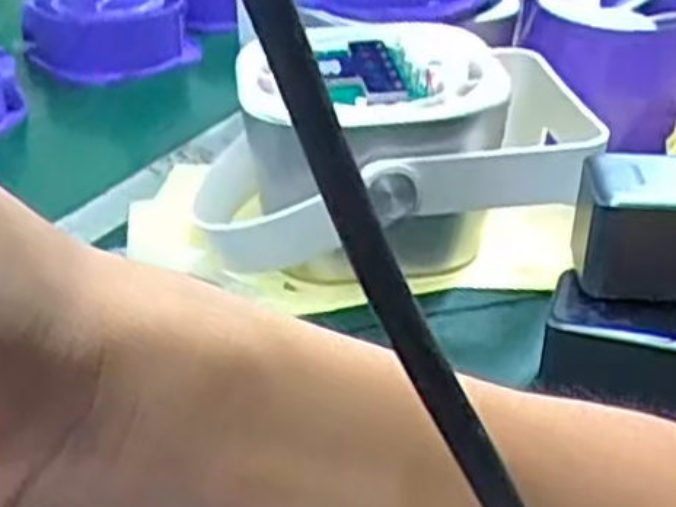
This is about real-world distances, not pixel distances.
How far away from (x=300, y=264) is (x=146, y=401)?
37.4cm

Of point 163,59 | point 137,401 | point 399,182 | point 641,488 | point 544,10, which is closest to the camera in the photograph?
point 137,401

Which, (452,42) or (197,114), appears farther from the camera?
(197,114)

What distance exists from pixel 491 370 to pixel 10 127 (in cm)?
41.6

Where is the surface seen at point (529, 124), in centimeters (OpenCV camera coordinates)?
(11.5, -7.7, 58.3)

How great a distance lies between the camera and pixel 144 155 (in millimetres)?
917

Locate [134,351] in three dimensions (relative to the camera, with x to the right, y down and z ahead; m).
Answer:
(-0.030, 0.015, 0.143)

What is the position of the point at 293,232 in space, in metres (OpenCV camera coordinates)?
(-0.023, -0.011, 0.498)

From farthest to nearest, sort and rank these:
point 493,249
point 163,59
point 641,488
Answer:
point 163,59, point 493,249, point 641,488

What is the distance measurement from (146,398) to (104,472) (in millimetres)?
15

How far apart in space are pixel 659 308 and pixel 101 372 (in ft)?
1.07

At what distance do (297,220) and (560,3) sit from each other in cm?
30.0

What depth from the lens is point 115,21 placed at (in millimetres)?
800

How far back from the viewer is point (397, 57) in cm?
53.0

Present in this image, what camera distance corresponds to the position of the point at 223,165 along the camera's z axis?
58.0 centimetres

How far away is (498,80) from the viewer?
516mm

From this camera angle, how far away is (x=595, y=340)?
0.41 meters

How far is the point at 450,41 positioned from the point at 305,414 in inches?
15.94

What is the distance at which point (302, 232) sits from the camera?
49.7cm

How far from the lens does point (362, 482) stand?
0.18 m

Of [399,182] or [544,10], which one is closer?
[399,182]

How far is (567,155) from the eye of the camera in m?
0.49

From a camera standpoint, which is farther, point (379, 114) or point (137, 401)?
point (379, 114)
